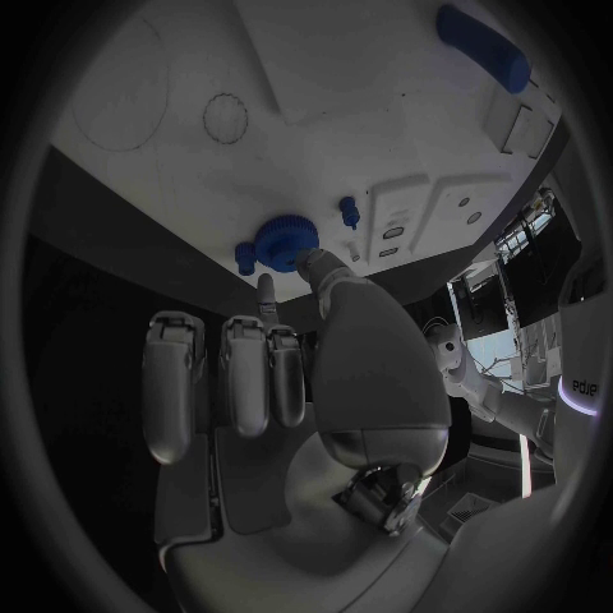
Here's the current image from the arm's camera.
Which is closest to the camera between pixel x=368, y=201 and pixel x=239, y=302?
Pixel x=368, y=201 is nearer the lens.

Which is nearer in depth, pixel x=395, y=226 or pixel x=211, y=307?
Pixel x=395, y=226.

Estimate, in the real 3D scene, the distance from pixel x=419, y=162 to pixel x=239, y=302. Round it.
About 28 cm apart.

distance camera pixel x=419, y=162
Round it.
9 cm from the camera.

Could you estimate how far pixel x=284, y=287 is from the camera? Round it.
Around 26 cm.

